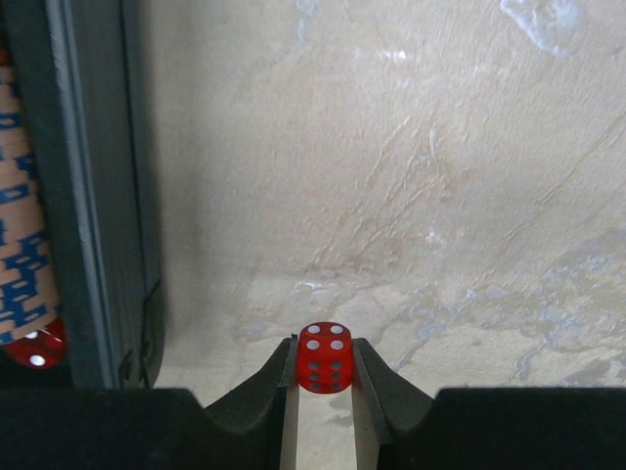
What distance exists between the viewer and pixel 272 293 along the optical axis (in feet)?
0.604

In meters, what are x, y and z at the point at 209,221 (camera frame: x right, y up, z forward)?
(-0.041, 0.005, 0.172)

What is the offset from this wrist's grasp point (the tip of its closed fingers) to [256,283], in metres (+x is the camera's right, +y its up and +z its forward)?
(-0.029, 0.017, 0.037)

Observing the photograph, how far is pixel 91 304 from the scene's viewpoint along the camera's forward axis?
0.411ft

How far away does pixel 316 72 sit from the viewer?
15.1cm

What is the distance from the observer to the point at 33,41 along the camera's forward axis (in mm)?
100

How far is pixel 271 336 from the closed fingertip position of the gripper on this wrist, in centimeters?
5.3

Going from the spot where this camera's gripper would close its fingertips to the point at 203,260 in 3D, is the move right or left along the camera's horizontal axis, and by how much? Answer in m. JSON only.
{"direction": "left", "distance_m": 0.050}

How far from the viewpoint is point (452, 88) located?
0.153 metres

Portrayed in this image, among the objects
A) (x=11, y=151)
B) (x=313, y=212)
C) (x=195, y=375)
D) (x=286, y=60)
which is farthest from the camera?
(x=195, y=375)

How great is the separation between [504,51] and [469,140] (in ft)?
0.107

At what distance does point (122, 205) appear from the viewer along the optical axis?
13.4 centimetres

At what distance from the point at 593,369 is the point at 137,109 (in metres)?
0.233

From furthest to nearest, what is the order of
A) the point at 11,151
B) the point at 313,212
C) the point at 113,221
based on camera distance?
the point at 313,212 > the point at 113,221 > the point at 11,151

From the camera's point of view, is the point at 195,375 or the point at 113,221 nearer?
the point at 113,221

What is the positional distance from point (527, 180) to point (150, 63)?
0.486ft

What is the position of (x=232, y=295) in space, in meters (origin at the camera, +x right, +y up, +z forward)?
(-0.035, -0.026, 0.185)

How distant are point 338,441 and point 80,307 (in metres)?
0.150

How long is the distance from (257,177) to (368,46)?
62mm

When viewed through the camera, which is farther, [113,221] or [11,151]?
[113,221]

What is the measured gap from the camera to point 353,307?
188 mm

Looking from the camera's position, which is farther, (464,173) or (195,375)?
(195,375)

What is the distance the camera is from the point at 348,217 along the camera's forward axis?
0.563ft

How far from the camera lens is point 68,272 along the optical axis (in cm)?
12.2

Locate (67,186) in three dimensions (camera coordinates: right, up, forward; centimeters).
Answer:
(-6.4, 1.3, 11.2)

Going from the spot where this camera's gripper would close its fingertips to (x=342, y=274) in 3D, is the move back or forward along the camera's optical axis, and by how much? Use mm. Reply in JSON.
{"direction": "forward", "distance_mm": 36}

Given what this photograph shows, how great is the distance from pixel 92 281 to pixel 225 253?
0.061 m
